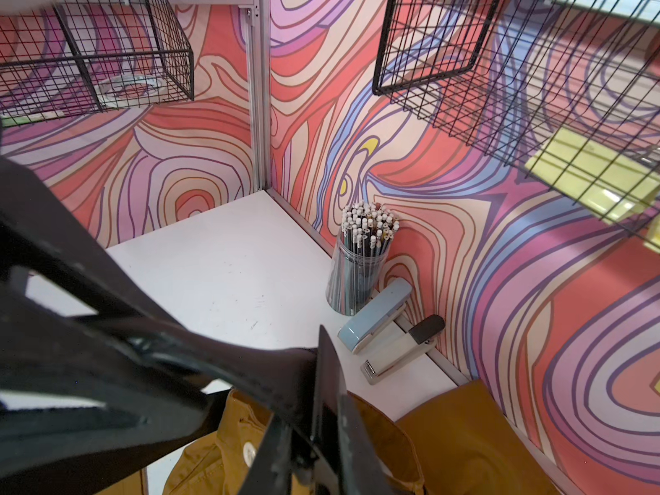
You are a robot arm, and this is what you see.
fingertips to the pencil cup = 0.353 m.
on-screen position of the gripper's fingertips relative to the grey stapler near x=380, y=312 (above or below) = Below.
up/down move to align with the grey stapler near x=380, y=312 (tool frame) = Down by 0.206 m.
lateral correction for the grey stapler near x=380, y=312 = Right.
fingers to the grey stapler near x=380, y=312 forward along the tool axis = 0.316 m.
